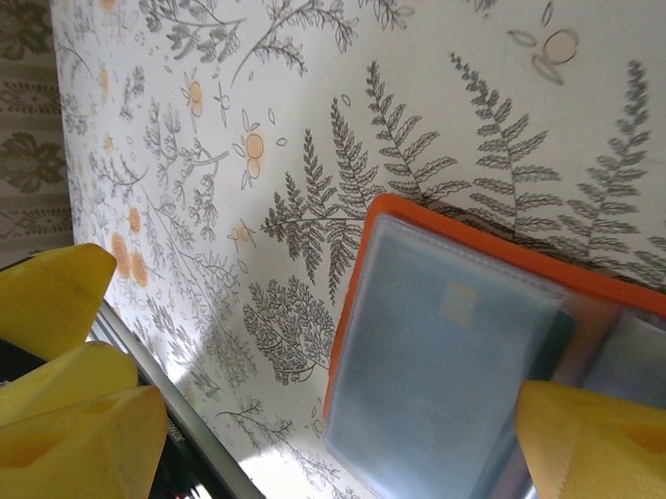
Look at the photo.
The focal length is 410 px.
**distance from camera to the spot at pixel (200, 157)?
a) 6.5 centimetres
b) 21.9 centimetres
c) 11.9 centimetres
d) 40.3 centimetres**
b) 21.9 centimetres

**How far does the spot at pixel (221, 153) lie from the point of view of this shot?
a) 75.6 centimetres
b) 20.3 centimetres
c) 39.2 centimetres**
b) 20.3 centimetres

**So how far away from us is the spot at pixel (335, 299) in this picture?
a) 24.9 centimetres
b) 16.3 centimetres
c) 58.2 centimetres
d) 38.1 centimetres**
b) 16.3 centimetres

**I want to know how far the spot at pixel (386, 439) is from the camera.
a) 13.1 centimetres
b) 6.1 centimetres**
a) 13.1 centimetres

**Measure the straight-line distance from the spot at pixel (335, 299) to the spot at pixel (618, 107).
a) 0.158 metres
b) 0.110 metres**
b) 0.110 metres

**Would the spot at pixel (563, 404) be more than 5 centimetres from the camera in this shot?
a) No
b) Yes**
b) Yes

